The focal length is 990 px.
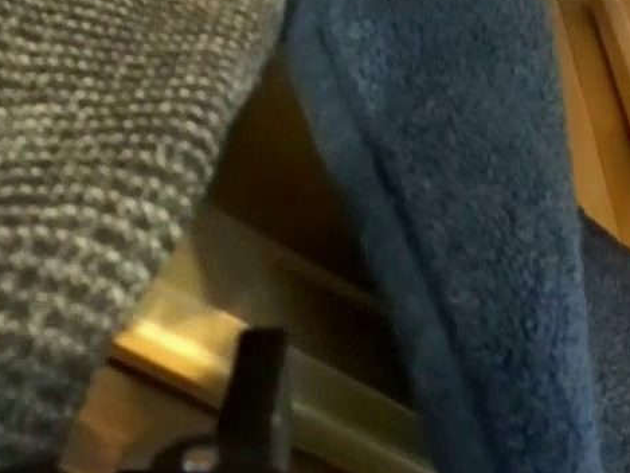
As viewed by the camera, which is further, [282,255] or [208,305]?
[282,255]

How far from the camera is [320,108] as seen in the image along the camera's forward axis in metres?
0.236

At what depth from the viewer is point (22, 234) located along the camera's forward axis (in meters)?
0.126

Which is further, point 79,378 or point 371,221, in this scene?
point 371,221

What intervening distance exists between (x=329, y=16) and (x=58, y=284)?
146 mm

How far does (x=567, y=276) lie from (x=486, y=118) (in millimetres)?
45

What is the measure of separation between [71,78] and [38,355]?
0.053 meters

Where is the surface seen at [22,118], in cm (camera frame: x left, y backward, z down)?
(4.3, -14.8, -1.7)

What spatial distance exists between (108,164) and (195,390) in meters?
0.073

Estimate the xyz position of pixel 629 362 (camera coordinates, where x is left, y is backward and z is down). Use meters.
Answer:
(-0.079, -0.242, 0.032)

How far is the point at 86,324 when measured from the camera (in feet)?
0.414

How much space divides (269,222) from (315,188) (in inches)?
1.04

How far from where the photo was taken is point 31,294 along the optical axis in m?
0.122

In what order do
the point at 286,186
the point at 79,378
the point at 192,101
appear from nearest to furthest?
the point at 79,378, the point at 192,101, the point at 286,186

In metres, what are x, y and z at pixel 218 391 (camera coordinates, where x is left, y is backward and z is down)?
(0.019, -0.199, 0.031)

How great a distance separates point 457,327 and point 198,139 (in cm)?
6.7

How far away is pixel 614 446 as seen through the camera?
0.214m

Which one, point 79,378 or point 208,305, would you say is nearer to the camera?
point 79,378

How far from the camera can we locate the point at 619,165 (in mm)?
522

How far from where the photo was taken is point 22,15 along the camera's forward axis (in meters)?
0.169

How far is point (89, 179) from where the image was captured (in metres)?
0.136

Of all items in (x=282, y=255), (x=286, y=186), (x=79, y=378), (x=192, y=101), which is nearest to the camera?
(x=79, y=378)

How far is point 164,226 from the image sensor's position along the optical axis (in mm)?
135
